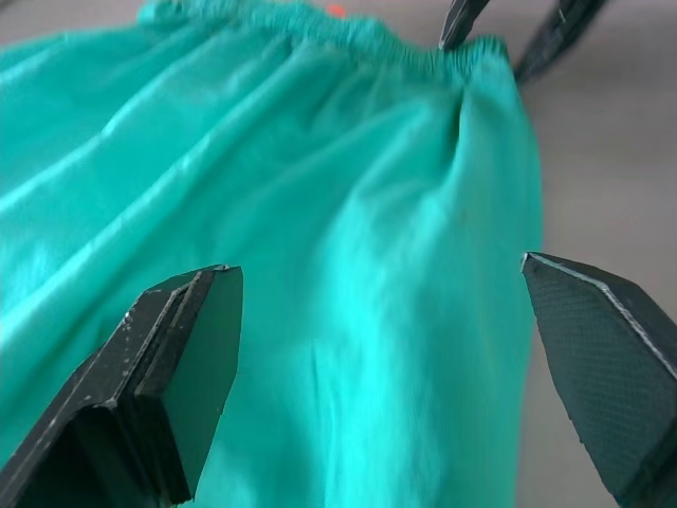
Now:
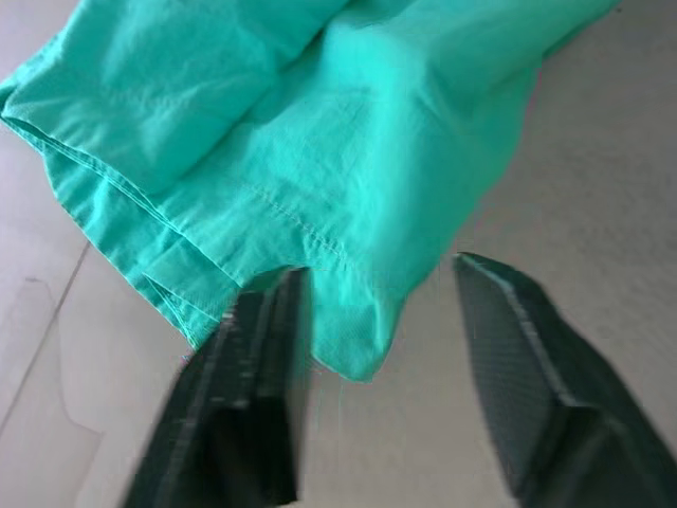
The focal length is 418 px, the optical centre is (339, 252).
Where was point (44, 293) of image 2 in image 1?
out of view
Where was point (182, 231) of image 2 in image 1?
out of view
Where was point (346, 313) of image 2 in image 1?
out of view
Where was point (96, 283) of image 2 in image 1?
out of view
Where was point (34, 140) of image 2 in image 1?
out of view
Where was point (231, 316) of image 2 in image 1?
on the gripper
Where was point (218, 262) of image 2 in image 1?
out of view
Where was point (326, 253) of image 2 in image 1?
out of view
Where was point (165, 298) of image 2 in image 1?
out of view
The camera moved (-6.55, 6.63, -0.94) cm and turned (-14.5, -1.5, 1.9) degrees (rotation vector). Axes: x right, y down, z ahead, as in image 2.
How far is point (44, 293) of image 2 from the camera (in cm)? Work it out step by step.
Same point in image 1: out of view, so can't triangulate
Depth by eye ≈ 17.2 cm
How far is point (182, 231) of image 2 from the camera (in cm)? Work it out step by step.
Same point in image 1: out of view, so can't triangulate
Depth by eye ≈ 14.8 cm
